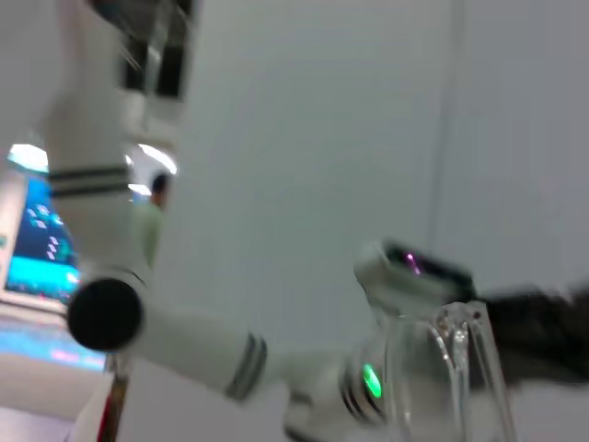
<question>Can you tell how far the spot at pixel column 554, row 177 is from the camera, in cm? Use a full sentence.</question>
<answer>The camera is separated from the spot at pixel column 554, row 177 by 80.0 cm.</answer>
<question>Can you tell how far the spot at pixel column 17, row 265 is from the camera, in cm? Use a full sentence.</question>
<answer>The camera is separated from the spot at pixel column 17, row 265 by 496.9 cm.</answer>
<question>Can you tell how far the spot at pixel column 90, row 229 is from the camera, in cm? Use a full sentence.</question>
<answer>The camera is separated from the spot at pixel column 90, row 229 by 47.9 cm.</answer>
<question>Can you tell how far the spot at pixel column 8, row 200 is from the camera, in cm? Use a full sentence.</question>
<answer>The camera is separated from the spot at pixel column 8, row 200 by 511.8 cm.</answer>
